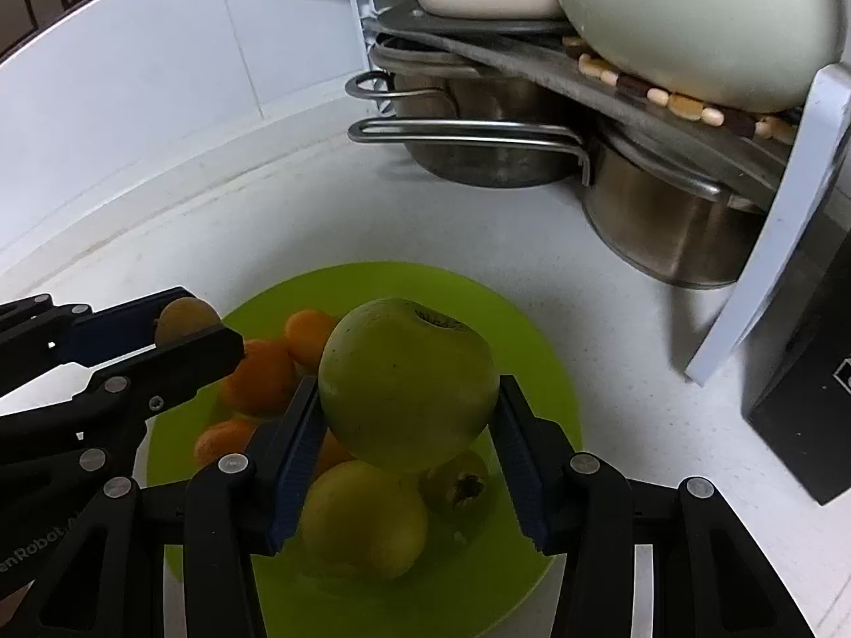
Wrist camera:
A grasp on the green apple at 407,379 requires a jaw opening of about 1.8 inches.
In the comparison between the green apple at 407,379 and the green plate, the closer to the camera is the green apple.
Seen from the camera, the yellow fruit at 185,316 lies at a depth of 5.2 inches.
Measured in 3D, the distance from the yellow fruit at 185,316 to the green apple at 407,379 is 3.5 inches.
